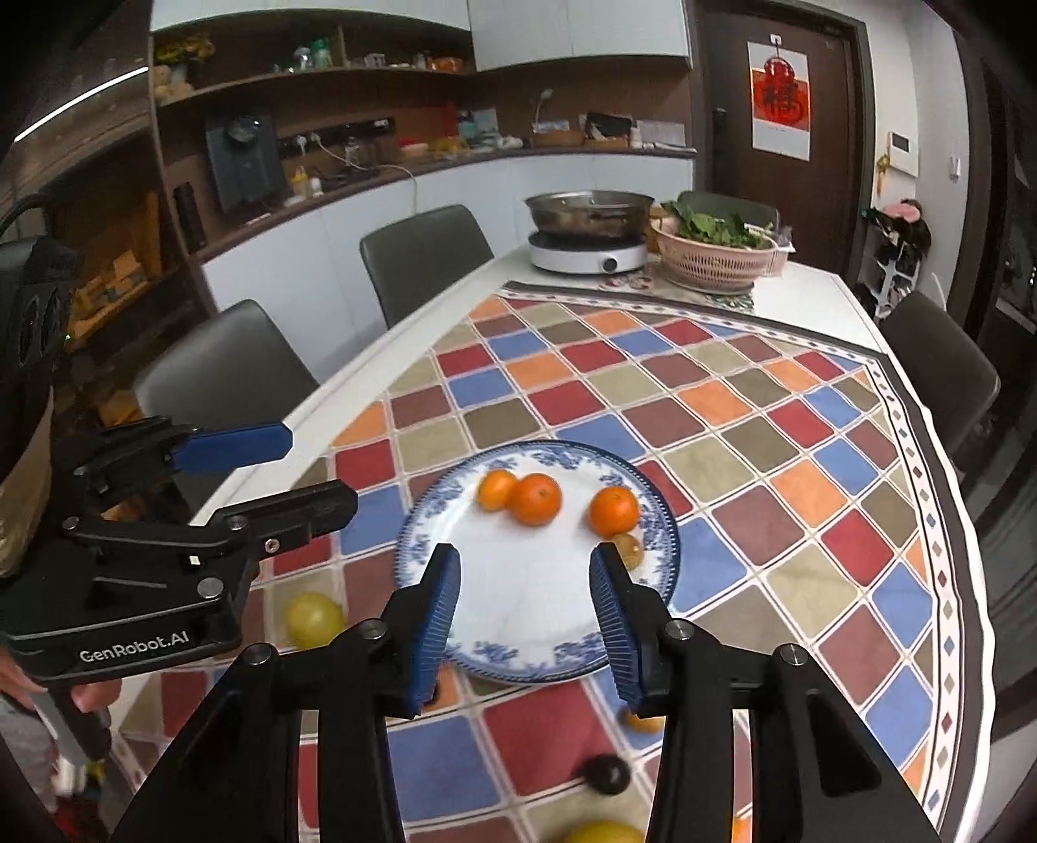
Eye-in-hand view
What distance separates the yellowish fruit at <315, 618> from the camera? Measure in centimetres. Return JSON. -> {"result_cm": 23.1}
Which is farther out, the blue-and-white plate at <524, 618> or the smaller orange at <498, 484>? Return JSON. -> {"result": "smaller orange"}
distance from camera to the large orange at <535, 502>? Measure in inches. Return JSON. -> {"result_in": 11.9}
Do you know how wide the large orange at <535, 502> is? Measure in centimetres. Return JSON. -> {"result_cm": 3.8}
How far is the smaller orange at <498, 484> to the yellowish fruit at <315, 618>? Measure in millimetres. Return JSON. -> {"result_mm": 177}
